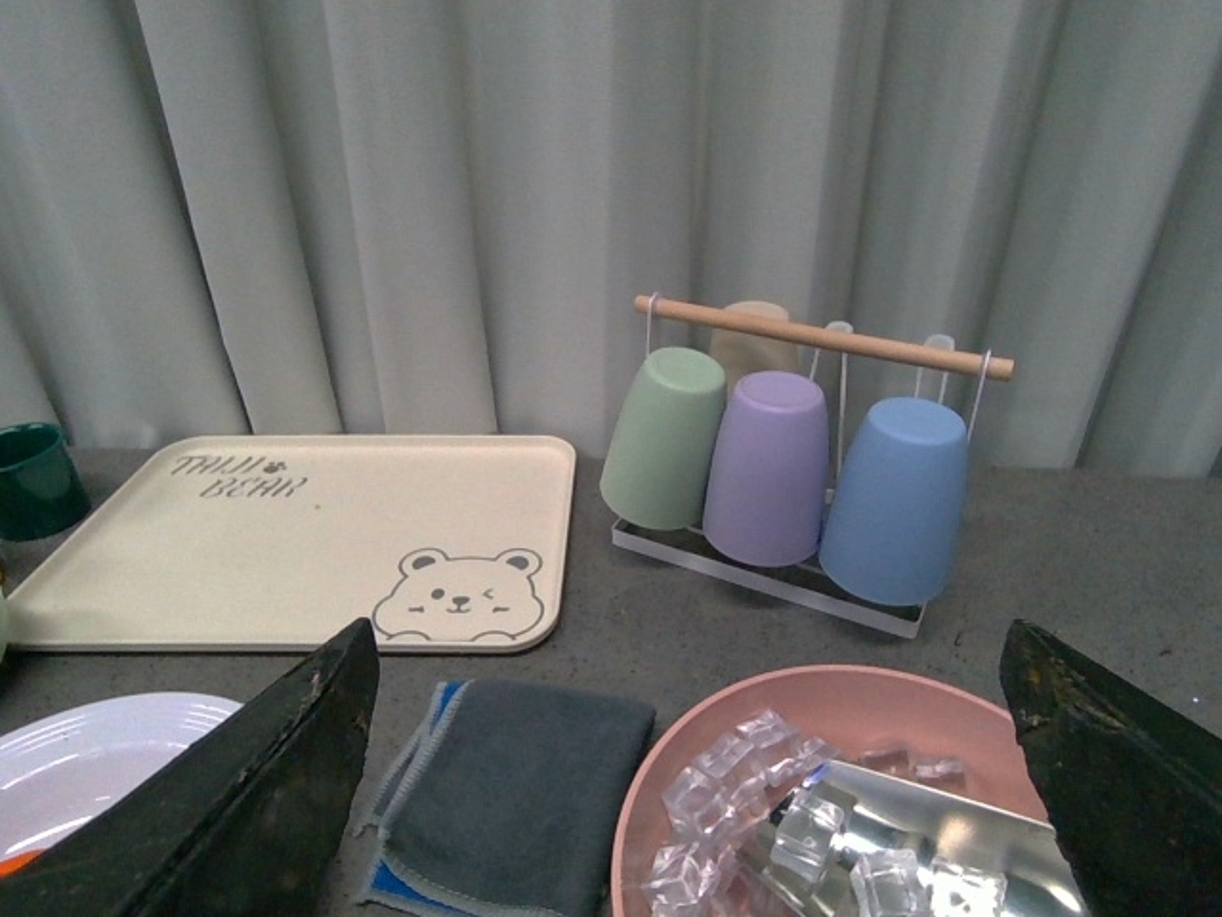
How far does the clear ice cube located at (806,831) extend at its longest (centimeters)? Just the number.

2.9

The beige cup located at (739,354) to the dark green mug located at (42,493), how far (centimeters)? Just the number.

55.6

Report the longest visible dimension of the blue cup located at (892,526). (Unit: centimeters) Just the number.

12.2

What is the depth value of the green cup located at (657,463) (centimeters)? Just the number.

49.3

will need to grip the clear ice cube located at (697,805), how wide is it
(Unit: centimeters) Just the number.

2.3

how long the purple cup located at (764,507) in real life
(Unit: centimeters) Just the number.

12.1

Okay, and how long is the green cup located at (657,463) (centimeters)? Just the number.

12.3

